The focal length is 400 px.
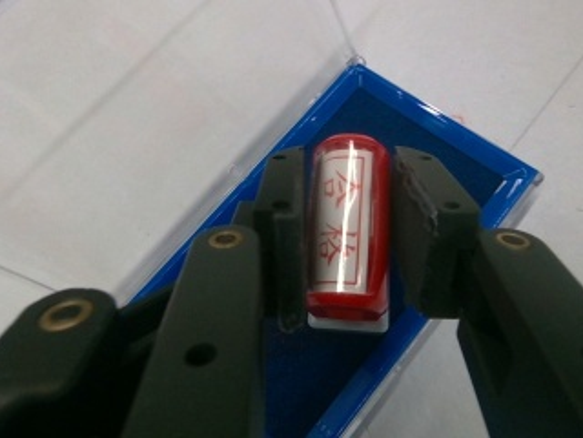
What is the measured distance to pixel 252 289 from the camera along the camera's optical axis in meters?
0.07

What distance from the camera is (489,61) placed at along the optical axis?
0.17 m

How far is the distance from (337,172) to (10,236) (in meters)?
0.16

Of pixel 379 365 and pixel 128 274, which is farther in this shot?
pixel 128 274

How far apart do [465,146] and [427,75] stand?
0.05m

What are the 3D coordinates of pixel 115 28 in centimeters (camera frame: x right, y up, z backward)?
(-9.2, 10.0, -21.3)

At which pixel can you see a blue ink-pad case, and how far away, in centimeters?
[472,168], 13.7 centimeters

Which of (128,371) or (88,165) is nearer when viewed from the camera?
(128,371)

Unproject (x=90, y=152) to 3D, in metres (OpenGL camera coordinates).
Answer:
(-0.093, 0.031, -0.189)

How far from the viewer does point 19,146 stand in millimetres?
198

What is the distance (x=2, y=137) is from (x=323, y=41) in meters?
0.16

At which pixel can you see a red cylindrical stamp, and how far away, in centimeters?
(347, 227), 9.9 centimeters

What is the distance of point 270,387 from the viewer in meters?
0.13

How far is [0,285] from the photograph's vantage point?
0.573ft

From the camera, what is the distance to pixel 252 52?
0.627 feet

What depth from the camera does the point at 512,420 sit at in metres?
0.06

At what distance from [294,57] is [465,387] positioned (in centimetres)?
15.5

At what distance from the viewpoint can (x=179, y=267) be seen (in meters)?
0.14

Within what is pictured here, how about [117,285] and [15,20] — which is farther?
[15,20]
